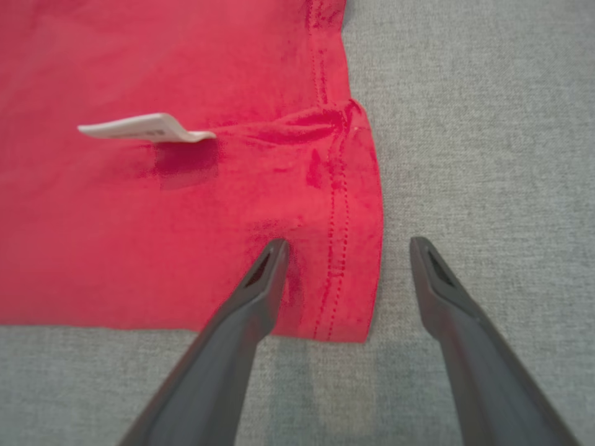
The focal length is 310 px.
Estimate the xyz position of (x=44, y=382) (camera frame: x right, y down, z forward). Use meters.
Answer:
(-0.107, 0.068, 0.138)

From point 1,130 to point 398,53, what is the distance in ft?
0.697

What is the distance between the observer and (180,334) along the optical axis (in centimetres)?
12.8

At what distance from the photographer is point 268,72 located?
0.147m

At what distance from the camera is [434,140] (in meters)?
0.127

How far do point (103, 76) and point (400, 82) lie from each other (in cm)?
15.4

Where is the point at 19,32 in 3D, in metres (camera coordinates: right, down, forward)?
(-0.173, -0.118, 0.199)

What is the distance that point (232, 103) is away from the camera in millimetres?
146

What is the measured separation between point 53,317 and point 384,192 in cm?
14.9

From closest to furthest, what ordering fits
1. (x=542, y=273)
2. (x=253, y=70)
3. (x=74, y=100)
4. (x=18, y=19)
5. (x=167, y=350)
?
(x=542, y=273) → (x=167, y=350) → (x=253, y=70) → (x=74, y=100) → (x=18, y=19)

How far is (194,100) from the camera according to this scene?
151mm

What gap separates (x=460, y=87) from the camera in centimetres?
13.3

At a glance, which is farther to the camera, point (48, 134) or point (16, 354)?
point (48, 134)

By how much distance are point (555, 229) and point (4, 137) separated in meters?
0.266

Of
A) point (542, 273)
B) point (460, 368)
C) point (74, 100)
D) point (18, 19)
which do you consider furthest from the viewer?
point (18, 19)

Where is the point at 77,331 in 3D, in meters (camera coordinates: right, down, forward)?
(-0.093, 0.046, 0.140)

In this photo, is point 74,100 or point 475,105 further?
point 74,100

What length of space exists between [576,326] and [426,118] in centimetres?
10.0

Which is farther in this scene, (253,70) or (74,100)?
(74,100)

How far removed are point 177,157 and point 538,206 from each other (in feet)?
0.506

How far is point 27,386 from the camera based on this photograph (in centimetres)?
14.0

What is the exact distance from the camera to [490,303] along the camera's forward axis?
0.104 m

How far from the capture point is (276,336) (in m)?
0.119
